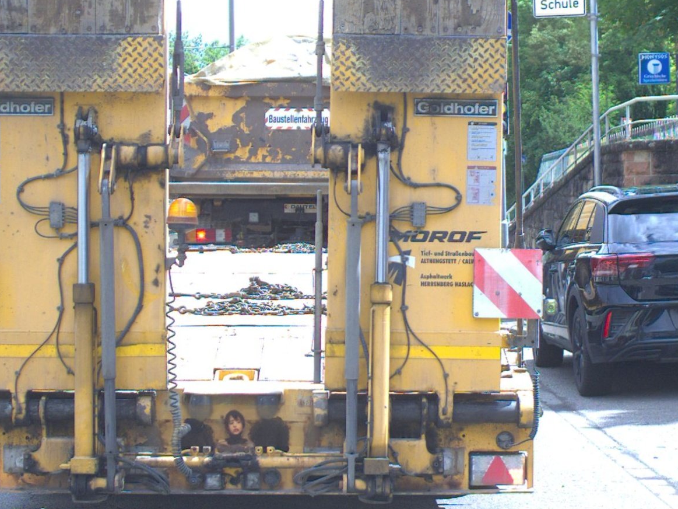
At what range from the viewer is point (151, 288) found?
26.8 ft

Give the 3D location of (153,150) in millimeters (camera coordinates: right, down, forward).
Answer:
(-764, -427, 8227)

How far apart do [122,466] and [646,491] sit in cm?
329

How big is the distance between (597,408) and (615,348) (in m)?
0.46

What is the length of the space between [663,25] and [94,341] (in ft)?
60.5

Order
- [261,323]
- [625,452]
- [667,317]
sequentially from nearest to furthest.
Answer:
[261,323]
[625,452]
[667,317]

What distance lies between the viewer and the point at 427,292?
8.23 m

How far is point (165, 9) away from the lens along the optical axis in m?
8.04

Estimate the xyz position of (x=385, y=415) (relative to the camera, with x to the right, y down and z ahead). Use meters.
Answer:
(0.19, 0.65, 8.14)

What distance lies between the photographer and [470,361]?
323 inches

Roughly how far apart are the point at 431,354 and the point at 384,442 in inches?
16.7

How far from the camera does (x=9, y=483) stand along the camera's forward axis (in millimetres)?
8440

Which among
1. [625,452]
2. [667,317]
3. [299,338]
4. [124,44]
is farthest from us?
[667,317]

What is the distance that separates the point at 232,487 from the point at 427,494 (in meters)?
0.82

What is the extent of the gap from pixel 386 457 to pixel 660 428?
5.30 metres

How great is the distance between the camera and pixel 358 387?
8.24 metres

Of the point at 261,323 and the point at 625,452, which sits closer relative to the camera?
the point at 261,323

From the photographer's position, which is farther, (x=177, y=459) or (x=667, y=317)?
(x=667, y=317)

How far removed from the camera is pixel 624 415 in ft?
46.0

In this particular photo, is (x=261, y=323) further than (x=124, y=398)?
Yes

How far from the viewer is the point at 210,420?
27.9 feet

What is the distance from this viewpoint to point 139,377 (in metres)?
8.24

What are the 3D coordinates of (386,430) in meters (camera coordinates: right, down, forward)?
(0.19, 0.71, 8.12)
